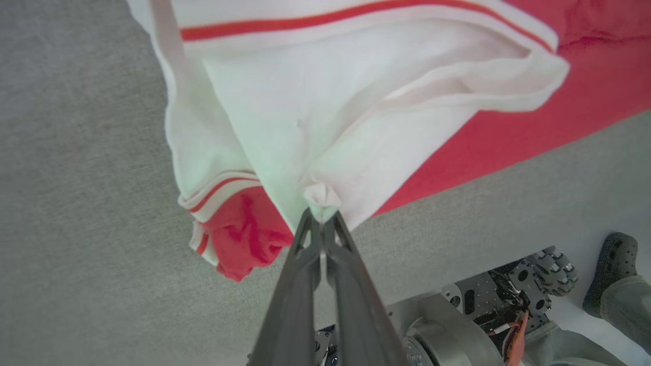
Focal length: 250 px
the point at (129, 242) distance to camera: 14.5cm
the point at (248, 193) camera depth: 13.7cm
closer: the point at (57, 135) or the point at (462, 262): The point at (57, 135)
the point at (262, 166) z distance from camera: 12.0cm
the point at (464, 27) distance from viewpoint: 12.9cm
